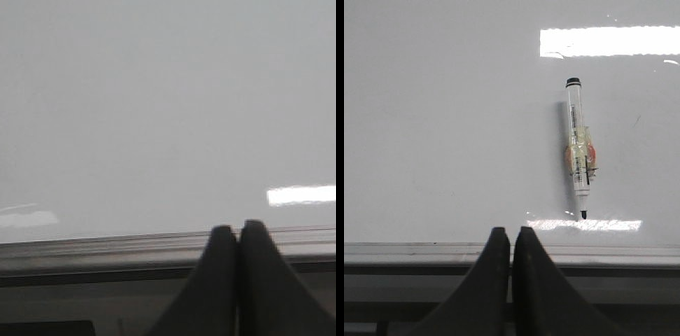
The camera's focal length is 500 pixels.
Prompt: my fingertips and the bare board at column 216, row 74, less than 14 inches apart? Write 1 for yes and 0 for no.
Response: 1

